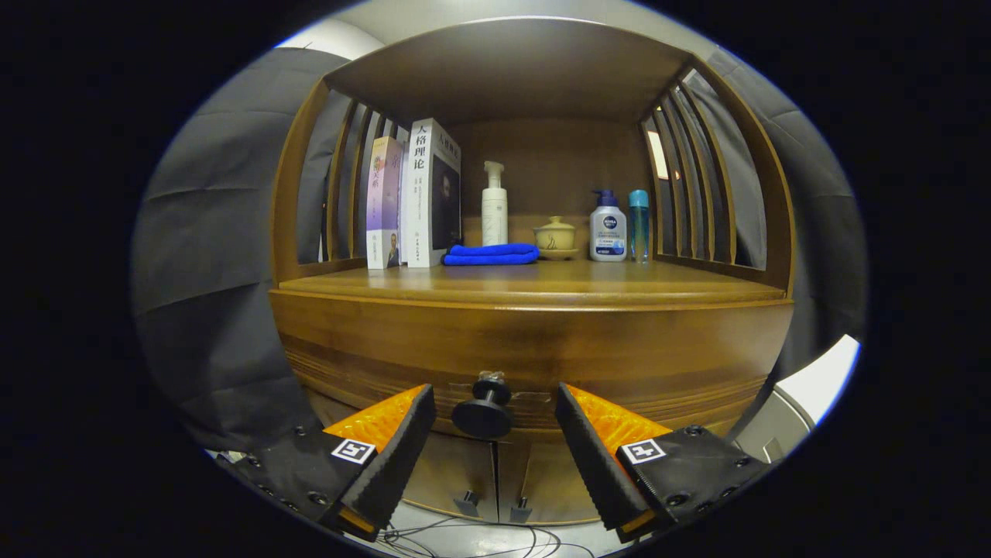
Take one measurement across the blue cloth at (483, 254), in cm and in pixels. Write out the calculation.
True size ≈ 13.4 cm
Opposite edges: (445, 255), (538, 253)
Size in pixels = √((538 - 445)² + (255 - 253)²) = 93 px
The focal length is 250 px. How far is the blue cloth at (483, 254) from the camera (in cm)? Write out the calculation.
Depth = focal length × true size / size in pixels = 250 × 13.4 / 93 = 36.0 cm
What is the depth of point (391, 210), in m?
0.340
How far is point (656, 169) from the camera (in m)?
0.383
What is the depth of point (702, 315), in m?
0.143
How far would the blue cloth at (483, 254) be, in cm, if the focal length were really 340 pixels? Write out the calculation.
Depth = focal length × true size / size in pixels = 340 × 13.4 / 93 = 49.0 cm
